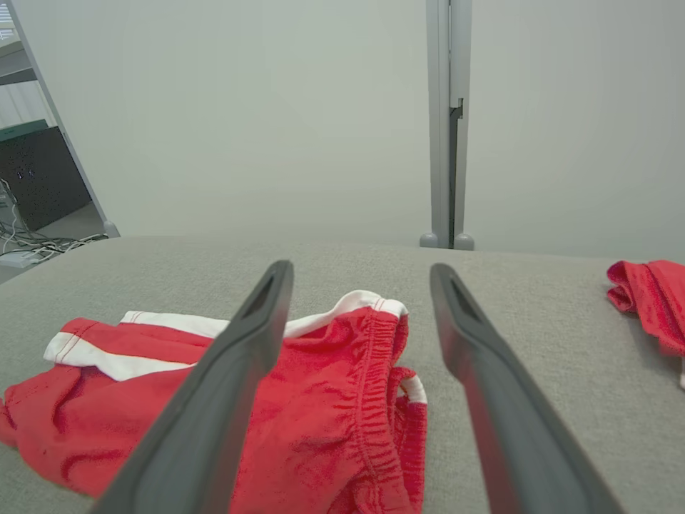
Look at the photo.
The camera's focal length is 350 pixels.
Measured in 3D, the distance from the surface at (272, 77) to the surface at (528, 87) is 465 millimetres.
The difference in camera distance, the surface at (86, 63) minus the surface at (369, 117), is 179 millimetres.
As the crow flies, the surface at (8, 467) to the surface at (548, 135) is 743 millimetres.
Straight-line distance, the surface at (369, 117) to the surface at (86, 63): 703 millimetres.
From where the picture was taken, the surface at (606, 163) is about 545 millimetres away.
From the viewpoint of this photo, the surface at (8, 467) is 240 millimetres away.
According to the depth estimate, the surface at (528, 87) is 538 millimetres from the camera.
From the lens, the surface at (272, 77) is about 686 millimetres away.
